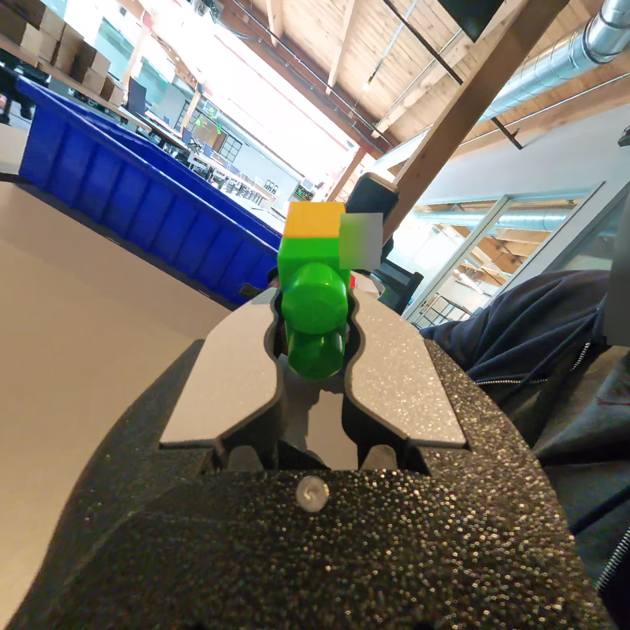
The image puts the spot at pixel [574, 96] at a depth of 8.1 feet.
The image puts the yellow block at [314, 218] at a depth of 0.4 feet.
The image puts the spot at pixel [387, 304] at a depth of 4.0 feet.
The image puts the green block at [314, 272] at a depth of 0.3 feet.
